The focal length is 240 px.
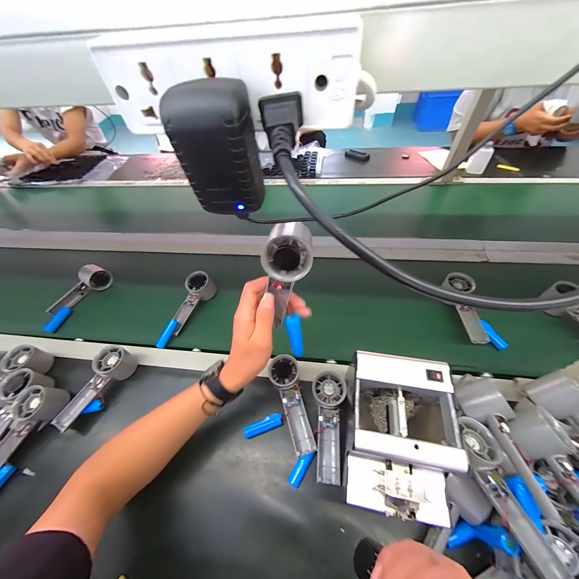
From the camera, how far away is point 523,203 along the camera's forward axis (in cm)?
120.9

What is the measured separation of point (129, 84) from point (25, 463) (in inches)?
24.05

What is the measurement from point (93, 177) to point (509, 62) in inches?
54.04

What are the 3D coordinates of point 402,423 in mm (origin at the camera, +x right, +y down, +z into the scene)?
(143, 170, 308)

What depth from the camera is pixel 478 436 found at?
331mm

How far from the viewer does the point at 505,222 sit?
0.984m

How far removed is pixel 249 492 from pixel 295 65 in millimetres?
504

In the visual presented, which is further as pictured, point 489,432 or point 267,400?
point 267,400

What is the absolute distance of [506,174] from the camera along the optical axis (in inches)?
34.21

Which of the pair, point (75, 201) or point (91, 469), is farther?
point (75, 201)

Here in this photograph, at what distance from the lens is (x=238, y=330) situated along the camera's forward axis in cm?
33.0

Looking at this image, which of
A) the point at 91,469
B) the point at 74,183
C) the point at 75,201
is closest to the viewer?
the point at 91,469

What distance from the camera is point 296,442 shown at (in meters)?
0.394

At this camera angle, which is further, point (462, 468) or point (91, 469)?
point (91, 469)

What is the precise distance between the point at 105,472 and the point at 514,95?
151.8 centimetres

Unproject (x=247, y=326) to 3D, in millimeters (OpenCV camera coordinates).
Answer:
(-57, 51, 330)

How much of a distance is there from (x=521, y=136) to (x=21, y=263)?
76.35 inches

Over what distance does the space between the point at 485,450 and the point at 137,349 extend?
627mm

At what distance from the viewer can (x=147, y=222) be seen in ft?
4.811

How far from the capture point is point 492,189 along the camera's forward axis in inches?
50.03

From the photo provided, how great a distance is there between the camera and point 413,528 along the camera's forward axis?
1.129 ft

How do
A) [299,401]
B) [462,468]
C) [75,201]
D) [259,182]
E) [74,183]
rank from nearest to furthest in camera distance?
1. [259,182]
2. [462,468]
3. [299,401]
4. [74,183]
5. [75,201]

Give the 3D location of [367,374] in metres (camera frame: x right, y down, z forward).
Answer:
(0.107, 0.117, 0.334)
